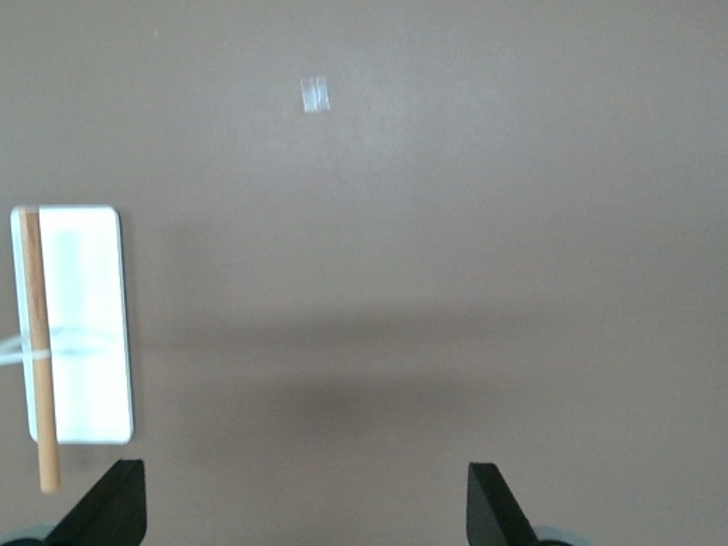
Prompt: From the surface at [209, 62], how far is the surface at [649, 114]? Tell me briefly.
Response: approx 16.4 inches

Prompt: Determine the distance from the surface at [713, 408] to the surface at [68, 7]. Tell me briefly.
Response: About 29.0 inches, straight-line.

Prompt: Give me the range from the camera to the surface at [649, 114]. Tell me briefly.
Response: 20.3 inches from the camera.

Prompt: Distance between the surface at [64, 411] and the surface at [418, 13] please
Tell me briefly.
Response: Just about 20.7 inches.

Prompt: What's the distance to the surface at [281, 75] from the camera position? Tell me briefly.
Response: About 20.1 inches from the camera.

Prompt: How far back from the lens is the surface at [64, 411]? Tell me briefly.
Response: Roughly 21.5 inches from the viewpoint.

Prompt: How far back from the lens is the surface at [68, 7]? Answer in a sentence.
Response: I'd estimate 19.7 inches.

